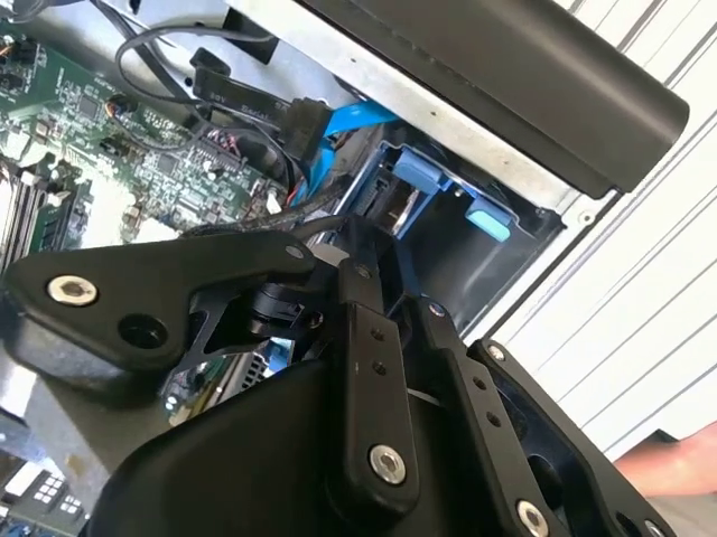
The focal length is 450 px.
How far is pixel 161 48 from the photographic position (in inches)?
11.09

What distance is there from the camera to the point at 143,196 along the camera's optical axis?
0.315 meters

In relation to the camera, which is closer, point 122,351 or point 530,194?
point 122,351

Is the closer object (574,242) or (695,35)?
(574,242)

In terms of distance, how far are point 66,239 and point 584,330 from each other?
0.412 m

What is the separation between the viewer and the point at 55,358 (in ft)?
0.210

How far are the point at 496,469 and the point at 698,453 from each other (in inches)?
24.01

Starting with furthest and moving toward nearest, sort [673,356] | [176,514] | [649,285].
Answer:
1. [673,356]
2. [649,285]
3. [176,514]

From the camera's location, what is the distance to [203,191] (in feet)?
1.017

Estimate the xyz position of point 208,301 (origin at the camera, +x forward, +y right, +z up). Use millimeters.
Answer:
(90, -30, -7)

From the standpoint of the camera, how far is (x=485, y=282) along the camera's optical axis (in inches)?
7.40

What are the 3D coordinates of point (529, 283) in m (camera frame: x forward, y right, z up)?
(0.159, 0.062, -0.006)

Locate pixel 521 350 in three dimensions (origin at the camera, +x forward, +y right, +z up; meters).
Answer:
(0.368, 0.137, -0.070)

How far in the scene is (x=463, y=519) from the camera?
0.070 meters

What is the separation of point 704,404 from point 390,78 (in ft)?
1.383

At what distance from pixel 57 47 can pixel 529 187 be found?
0.313m

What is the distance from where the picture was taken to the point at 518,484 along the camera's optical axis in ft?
0.236

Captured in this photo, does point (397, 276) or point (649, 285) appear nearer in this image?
point (397, 276)

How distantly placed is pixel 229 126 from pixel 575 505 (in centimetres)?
26.8

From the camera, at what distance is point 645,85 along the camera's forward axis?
0.426ft

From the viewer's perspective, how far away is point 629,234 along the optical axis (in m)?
0.313

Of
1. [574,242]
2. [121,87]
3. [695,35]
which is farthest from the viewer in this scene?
[121,87]
